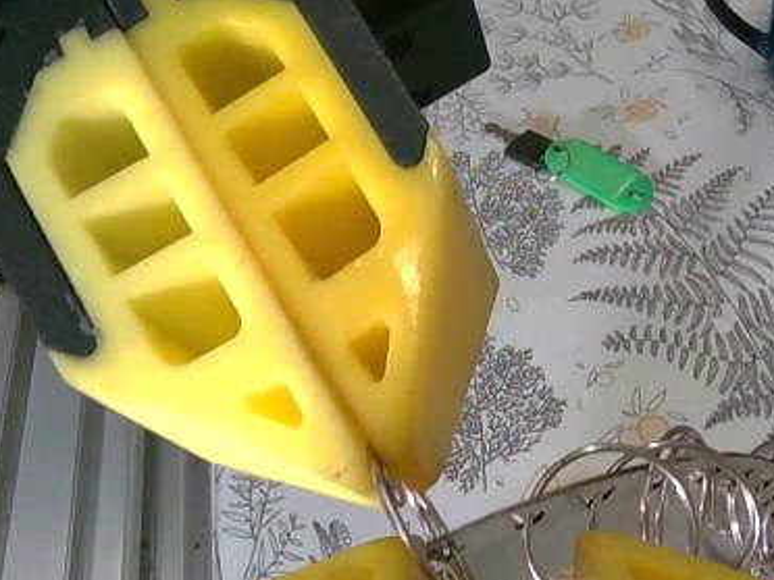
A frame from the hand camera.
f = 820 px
which way do i move the gripper sideways to line up with the green key at pixel (x=602, y=175)? Answer: right
Is a 10 cm forward movement of the gripper going to undershoot the green key at pixel (x=602, y=175) with the fingertips? Answer: yes
